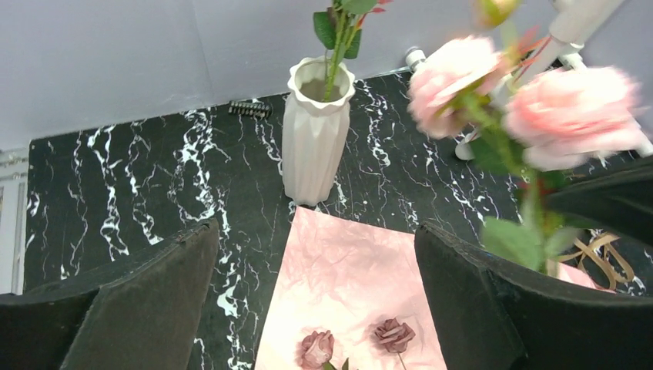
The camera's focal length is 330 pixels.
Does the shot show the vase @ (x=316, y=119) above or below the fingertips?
In the shot, the vase @ (x=316, y=119) is above the fingertips.
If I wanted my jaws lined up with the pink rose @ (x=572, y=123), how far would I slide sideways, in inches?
Estimate: 6 in to the right.
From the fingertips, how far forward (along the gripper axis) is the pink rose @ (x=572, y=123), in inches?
The pink rose @ (x=572, y=123) is 3 in ahead.
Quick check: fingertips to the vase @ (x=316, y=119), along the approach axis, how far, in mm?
Looks like 200 mm.
